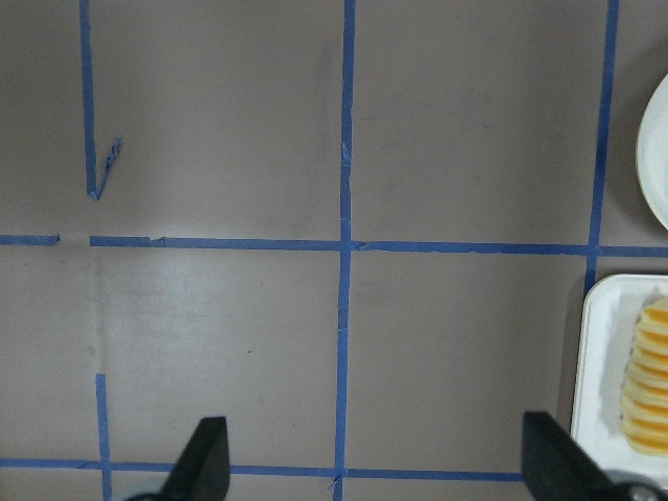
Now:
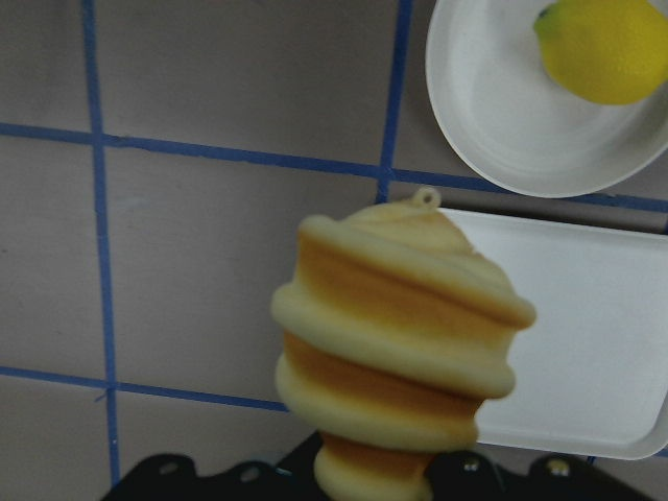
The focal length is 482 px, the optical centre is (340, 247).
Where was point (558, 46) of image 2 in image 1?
out of view
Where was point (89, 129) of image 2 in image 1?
[338, 238]
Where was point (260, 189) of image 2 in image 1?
[485, 274]
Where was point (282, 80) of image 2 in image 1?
[504, 184]
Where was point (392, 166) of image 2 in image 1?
[599, 244]
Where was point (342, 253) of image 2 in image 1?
out of view
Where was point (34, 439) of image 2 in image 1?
out of view
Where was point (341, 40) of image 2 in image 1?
[553, 148]
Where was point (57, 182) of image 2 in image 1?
[306, 285]
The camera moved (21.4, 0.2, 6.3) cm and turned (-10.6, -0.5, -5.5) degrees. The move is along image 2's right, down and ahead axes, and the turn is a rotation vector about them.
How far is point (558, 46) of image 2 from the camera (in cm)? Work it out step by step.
Match in image 1: out of view, so can't triangulate
Depth ≈ 31.3 cm
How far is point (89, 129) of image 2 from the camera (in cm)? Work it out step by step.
Match in image 1: (338, 238)
Lens distortion: small
Corrected for the turn = (338, 238) rotated by (10.6, 0.5, 5.5) degrees = (347, 148)
Parallax in x = 347 - 89 = 258 px
Pixels from centre = 347 - 340 = 7 px
Depth = (focal length × move right - pixels from centre × move ahead) / parallax = (482 × 21.4 - 7 × 6.3) / 258 = (10314.8 - 44.1) / 258 = 10270.7 / 258 = 39.8 cm
